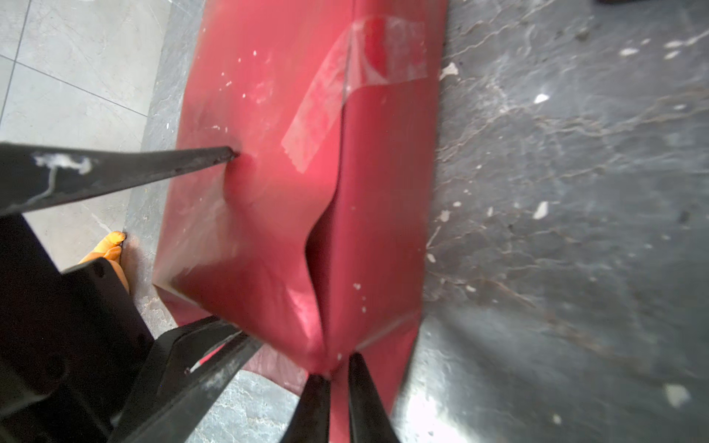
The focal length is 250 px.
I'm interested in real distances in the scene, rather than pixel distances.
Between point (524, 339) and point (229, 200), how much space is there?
0.422 feet

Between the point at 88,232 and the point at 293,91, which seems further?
the point at 88,232

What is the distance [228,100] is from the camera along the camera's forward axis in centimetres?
11.7

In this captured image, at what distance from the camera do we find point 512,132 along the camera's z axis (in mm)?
110

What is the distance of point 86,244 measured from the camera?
0.52m

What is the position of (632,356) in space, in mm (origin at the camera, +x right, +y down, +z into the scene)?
(95, 41, 81)

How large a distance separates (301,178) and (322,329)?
0.133 feet

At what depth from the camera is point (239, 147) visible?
105 mm

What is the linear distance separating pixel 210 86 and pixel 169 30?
550mm

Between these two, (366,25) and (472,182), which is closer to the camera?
(366,25)

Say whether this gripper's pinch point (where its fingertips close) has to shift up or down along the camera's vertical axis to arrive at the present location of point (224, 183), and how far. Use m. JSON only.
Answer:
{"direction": "up", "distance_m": 0.066}

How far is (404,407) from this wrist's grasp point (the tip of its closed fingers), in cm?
5.4

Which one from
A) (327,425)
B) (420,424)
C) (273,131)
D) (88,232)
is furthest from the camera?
(88,232)

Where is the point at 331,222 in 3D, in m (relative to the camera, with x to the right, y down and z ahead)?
(-0.002, 0.000, 0.068)

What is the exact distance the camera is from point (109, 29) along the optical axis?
1.694ft

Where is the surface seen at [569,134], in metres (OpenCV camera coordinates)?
(0.091, -0.033, 0.098)

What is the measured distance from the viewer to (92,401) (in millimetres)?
98

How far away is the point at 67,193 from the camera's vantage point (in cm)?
7.2

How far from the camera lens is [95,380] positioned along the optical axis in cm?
10.3

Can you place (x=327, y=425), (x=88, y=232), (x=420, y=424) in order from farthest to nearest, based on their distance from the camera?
(x=88, y=232) → (x=420, y=424) → (x=327, y=425)

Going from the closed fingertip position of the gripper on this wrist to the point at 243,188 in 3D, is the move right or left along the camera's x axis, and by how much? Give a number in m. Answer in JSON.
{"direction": "left", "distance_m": 0.036}

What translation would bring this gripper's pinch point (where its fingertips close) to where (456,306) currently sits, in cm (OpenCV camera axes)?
(5.4, -1.4, 1.9)

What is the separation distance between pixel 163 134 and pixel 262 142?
0.44 m

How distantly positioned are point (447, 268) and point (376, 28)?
9.6 cm

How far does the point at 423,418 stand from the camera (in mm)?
115

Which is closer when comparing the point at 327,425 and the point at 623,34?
the point at 327,425

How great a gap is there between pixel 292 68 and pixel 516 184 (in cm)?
10.1
